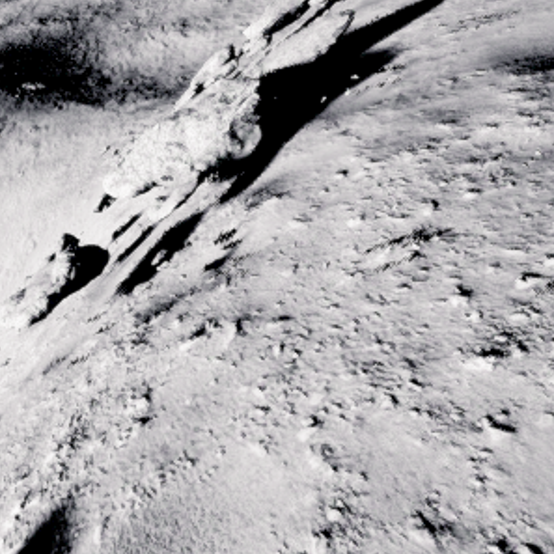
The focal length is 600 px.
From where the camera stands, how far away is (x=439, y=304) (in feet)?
8.04

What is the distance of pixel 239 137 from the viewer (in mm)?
4664

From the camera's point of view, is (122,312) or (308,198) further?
(122,312)

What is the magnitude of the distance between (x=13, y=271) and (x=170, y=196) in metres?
36.6

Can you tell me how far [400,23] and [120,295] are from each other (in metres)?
4.22

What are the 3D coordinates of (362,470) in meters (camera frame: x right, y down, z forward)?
(0.23, 0.55, 1.96)

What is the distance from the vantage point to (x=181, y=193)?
4.33 m

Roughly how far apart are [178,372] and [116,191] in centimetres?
373

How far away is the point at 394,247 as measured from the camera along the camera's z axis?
9.48 ft

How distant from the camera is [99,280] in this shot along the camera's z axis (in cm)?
632

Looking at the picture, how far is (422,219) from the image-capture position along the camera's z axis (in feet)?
9.84

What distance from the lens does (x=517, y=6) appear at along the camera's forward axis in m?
5.23

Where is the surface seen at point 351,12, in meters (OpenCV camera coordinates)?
(0.75, -2.67, 5.91)

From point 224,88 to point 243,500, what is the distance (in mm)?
3693

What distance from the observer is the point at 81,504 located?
244 cm

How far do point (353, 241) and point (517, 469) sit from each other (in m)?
1.44

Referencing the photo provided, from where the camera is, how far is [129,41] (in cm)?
7048

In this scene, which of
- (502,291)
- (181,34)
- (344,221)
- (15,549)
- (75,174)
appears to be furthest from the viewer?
(181,34)

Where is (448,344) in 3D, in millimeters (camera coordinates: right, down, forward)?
(558, 206, 2264)

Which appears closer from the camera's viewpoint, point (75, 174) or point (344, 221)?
point (344, 221)

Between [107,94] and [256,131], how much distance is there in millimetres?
56974

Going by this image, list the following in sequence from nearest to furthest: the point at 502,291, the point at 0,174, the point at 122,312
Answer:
the point at 502,291
the point at 122,312
the point at 0,174

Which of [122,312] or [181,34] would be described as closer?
[122,312]
